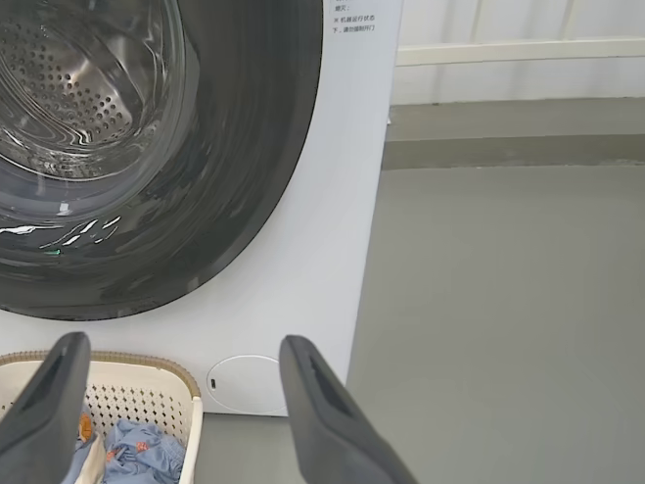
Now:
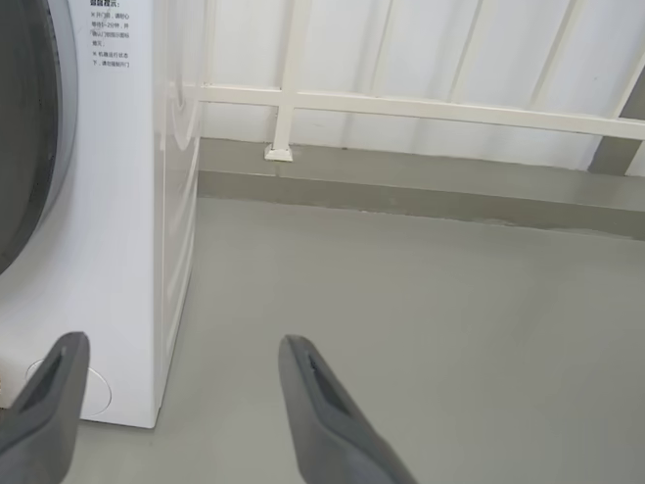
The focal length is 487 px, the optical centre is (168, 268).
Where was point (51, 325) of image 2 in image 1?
[242, 325]
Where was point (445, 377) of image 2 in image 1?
[627, 332]
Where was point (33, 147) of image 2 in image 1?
[281, 131]
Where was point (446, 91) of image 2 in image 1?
[552, 28]
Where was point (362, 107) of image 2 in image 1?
[463, 56]
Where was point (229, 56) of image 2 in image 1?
hidden
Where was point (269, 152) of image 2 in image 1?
hidden
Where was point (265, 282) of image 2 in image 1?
[398, 252]
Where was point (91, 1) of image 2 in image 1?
out of view
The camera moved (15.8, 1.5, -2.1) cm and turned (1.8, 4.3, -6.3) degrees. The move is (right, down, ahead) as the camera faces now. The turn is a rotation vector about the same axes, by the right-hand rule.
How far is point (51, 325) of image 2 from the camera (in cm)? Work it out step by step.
Match in image 1: (242, 325)
Lens distortion: small
With the camera's turn undone = (242, 325) rotated by (-1.8, -4.3, 6.3) degrees = (198, 346)
Shift in x = 198 - 51 = 147 px
Pixels from centre = 198 - 168 = 30 px
Depth = (focal length * move right - pixels from centre * move ahead) / shift = (487 * 15.8 - 30 * (-2.1)) / 147 = (7694.6 - (-63)) / 147 = 7757.6 / 147 = 52.8 cm
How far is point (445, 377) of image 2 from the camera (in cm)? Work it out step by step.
Match in image 1: (627, 332)
Lens distortion: too large to triangulate
Depth by eye: about 70.2 cm
